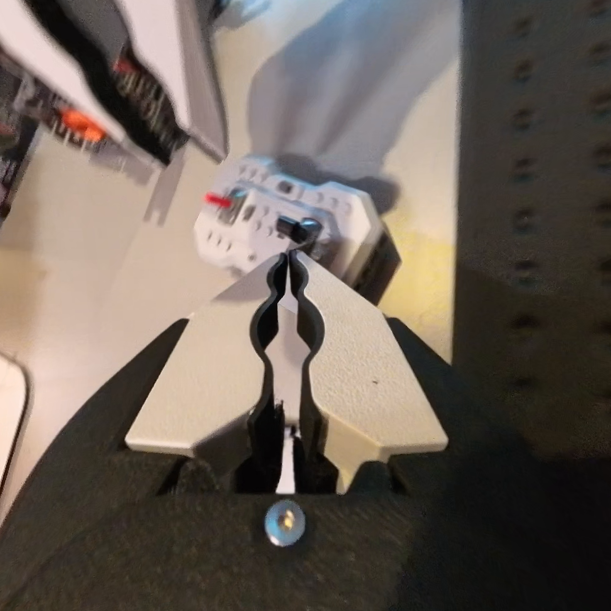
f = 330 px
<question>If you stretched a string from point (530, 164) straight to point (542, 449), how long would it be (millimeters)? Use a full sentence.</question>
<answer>The 3D distance between point (530, 164) and point (542, 449) comes to 107 mm.</answer>
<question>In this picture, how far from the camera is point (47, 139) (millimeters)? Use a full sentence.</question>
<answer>The range from the camera to point (47, 139) is 348 mm.</answer>
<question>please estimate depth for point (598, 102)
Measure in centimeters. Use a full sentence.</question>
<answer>The estimated depth of point (598, 102) from the camera is 12.8 cm.</answer>
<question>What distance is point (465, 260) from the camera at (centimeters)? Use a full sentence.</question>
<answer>The estimated depth of point (465, 260) from the camera is 14.8 cm.</answer>
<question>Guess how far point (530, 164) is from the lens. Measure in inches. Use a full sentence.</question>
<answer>Looking through the camera, point (530, 164) is about 5.3 in away.</answer>
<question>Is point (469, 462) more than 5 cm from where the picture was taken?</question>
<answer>yes</answer>
